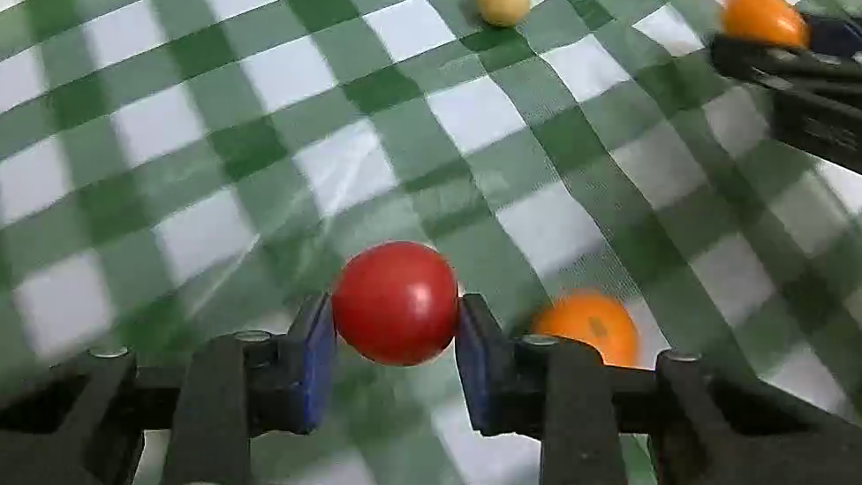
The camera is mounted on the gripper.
Q: To slide the wrinkled green-and-white checked cloth at (64,3) toward the centre of the photo, which side of it should I push, left or right?
A: left
Q: Right or left: which direction should I push the wrinkled green-and-white checked cloth at (64,3) to close its gap with the photo's centre line?
A: right
